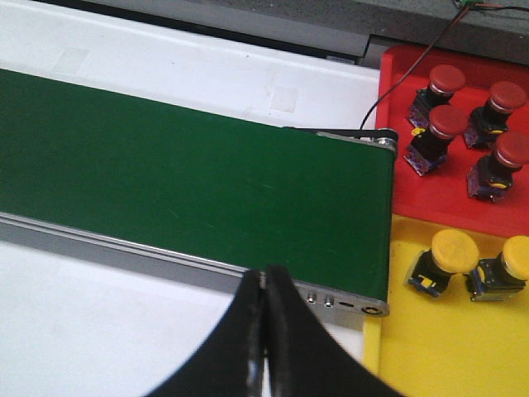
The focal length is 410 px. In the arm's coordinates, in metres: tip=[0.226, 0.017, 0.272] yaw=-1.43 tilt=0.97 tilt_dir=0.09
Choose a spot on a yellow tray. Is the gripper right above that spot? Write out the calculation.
Yellow tray: pixel (463, 338)
Where the gripper would land: below the picture
Offset right in the picture: about 0.188 m
Offset up in the picture: about 0.057 m
Picture right, in the arm's axes = (cos(yaw), sin(yaw)) = (cos(-1.43), sin(-1.43)) = (0.140, -0.990)
Picture up, in the arm's axes = (-sin(yaw), cos(yaw)) = (0.990, 0.140)
Move = offset right * picture right + offset up * picture up = 0.188 * (0.140, -0.990) + 0.057 * (0.990, 0.140) = (0.083, -0.178) m
New position = tip + move = (0.226, 0.017) + (0.083, -0.178) = (0.309, -0.161) m
Length of the move = sqrt(0.083^2 + (-0.178)^2) = 0.196 m
Lined up (within 0.02 m)? 0.196 >= 0.02, so no
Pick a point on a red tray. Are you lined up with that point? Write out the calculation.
Red tray: pixel (450, 178)
Where the gripper would land: below the picture
Offset right in the picture: about 0.221 m
Offset up in the picture: about 0.229 m
Picture right, in the arm's axes = (cos(yaw), sin(yaw)) = (cos(-1.43), sin(-1.43)) = (0.140, -0.990)
Picture up, in the arm's axes = (-sin(yaw), cos(yaw)) = (0.990, 0.140)
Move = offset right * picture right + offset up * picture up = 0.221 * (0.140, -0.990) + 0.229 * (0.990, 0.140) = (0.258, -0.187) m
New position = tip + move = (0.226, 0.017) + (0.258, -0.187) = (0.484, -0.170) m
Length of the move = sqrt(0.258^2 + (-0.187)^2) = 0.319 m
Lined up (within 0.02 m)? 0.319 >= 0.02, so no
